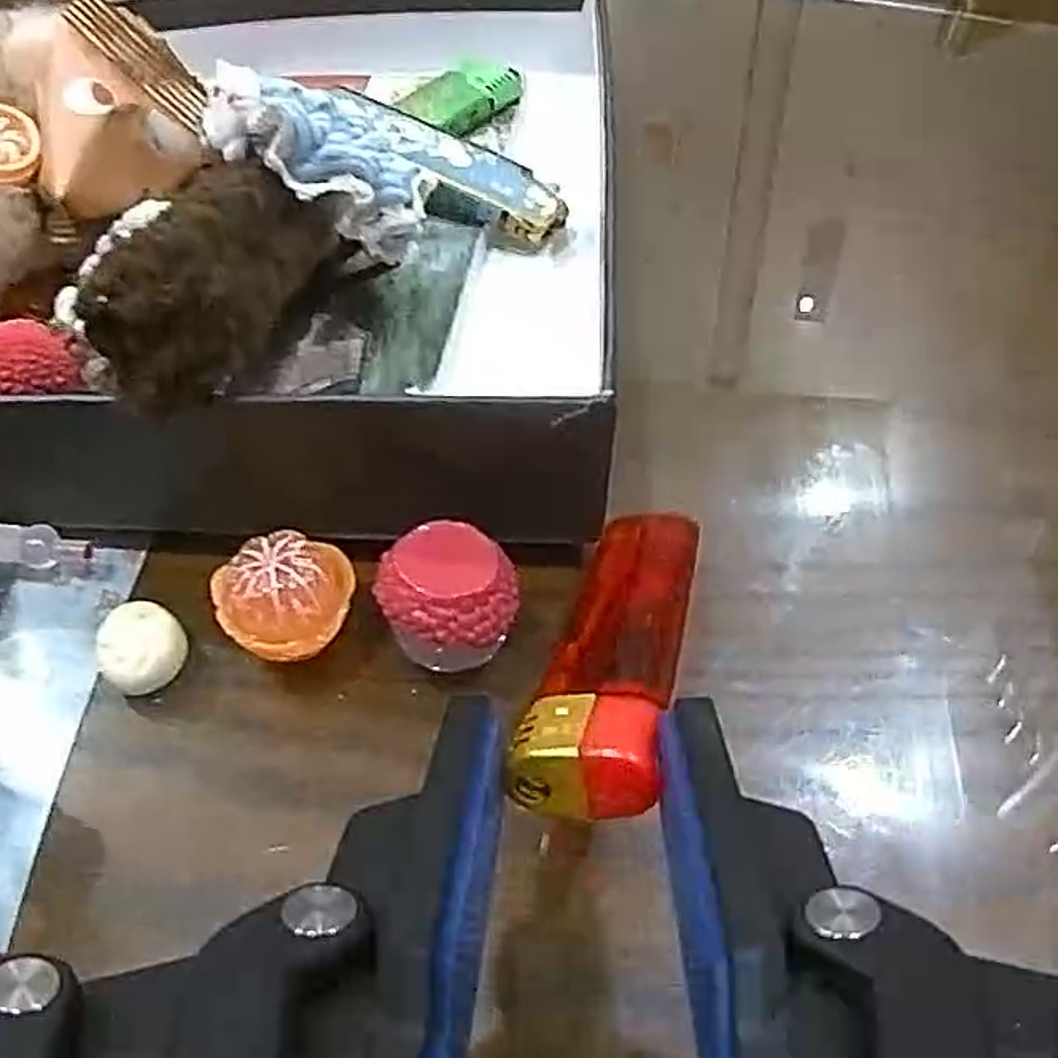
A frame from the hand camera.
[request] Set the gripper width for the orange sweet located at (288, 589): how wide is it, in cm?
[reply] 2.6 cm.
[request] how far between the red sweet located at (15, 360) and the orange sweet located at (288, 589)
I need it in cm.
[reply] 7.3 cm.
